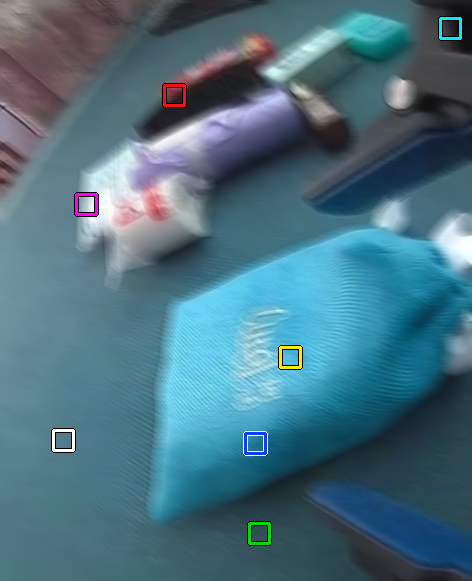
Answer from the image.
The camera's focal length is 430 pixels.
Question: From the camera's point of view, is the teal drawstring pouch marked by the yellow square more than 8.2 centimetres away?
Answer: Yes.

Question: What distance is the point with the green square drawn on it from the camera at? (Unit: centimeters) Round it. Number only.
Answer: 15

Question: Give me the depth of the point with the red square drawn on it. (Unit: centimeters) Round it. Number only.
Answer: 29

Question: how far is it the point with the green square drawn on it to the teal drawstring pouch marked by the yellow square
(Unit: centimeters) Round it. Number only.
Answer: 7

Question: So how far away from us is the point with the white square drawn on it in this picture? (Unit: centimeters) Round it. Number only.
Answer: 22

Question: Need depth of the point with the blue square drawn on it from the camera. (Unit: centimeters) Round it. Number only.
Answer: 13

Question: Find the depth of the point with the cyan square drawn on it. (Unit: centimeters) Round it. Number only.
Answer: 6

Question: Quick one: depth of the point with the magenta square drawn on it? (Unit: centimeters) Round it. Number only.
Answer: 29

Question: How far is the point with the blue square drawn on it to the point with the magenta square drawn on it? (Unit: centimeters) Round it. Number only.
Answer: 23

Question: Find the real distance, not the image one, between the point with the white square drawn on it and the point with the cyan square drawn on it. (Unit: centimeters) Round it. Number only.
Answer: 25

